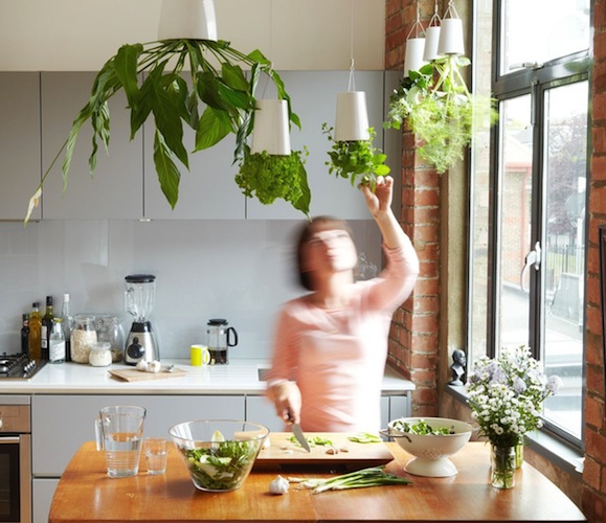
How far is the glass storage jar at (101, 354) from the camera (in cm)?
454.7
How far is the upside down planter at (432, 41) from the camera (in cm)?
347.5
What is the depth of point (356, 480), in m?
2.68
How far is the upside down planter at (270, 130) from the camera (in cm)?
213.9
